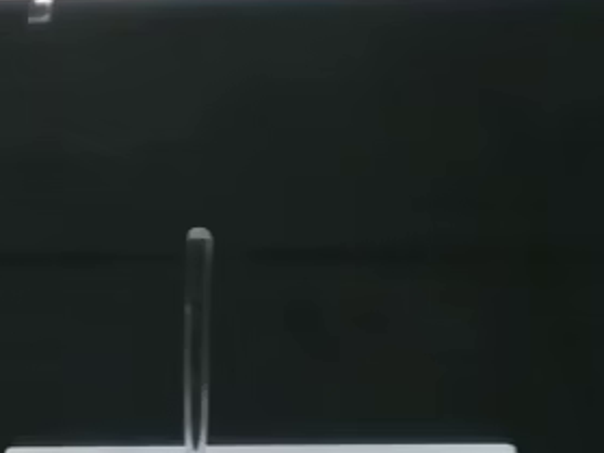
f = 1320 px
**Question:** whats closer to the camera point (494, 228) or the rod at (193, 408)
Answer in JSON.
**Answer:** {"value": "rod at (193, 408)"}

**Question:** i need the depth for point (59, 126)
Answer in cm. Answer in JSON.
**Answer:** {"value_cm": 93.9}

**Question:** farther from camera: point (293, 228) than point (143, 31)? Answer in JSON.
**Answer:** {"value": false}

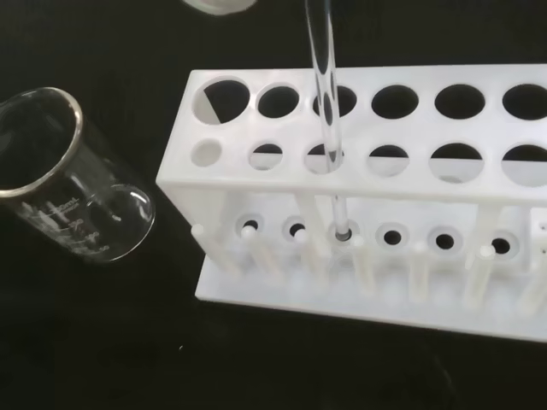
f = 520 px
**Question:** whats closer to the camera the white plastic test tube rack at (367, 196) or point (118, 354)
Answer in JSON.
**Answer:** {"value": "white plastic test tube rack at (367, 196)"}

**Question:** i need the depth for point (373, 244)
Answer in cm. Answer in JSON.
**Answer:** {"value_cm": 30.2}

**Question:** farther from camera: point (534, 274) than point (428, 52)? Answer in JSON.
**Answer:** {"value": false}

